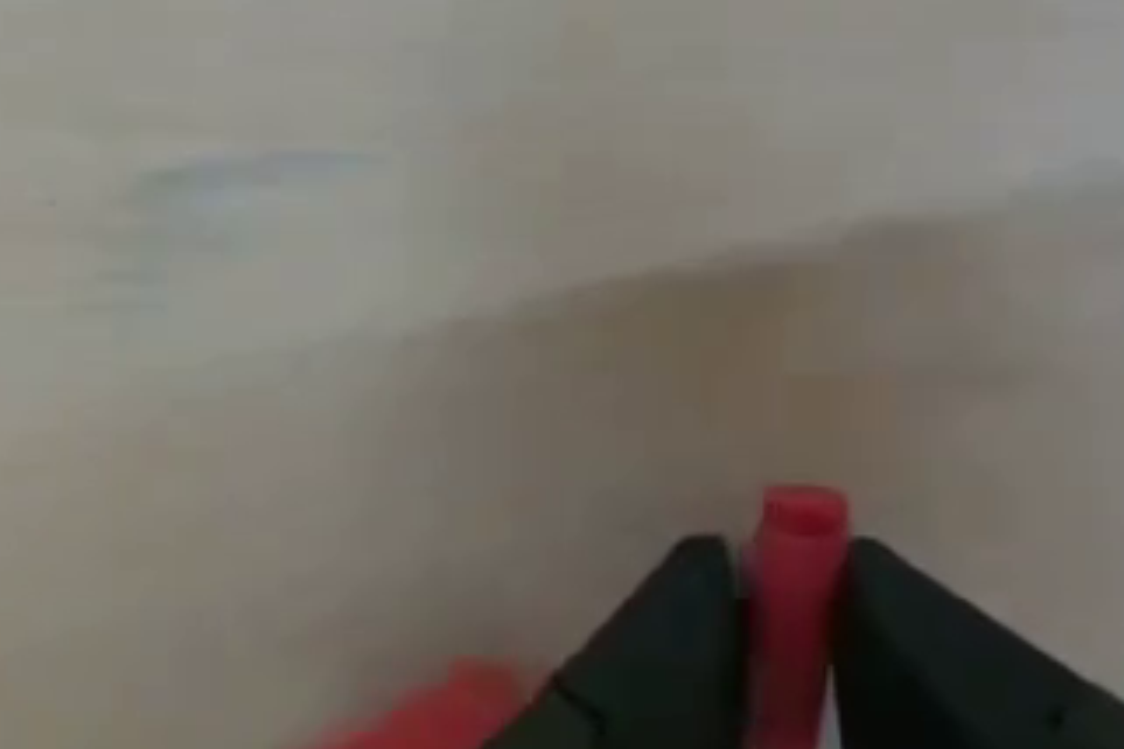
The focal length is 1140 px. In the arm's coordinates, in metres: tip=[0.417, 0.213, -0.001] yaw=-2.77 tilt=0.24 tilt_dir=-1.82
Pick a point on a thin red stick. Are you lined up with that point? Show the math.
Thin red stick: pixel (803, 519)
Spot straight below the gripper: (785, 596)
Error right in the picture ~ 0.000 m
Error up in the picture ~ 0.009 m
Picture right, in the arm's axes = (cos(yaw), sin(yaw)) = (cos(-2.77), sin(-2.77)) = (-0.932, -0.363)
Picture up, in the arm's axes = (-sin(yaw), cos(yaw)) = (0.363, -0.932)
Move = error right * picture right + error up * picture up = 0.000 * (-0.932, -0.363) + 0.009 * (0.363, -0.932) = (0.003, -0.008) m
Target = tip + move = (0.417, 0.213) + (0.003, -0.008) = (0.420, 0.205) m
Length of the move = sqrt(0.003**2 + (-0.008)**2) = 0.009 m
Lined up (within 0.02 m)? 0.009 < 0.02, so yes
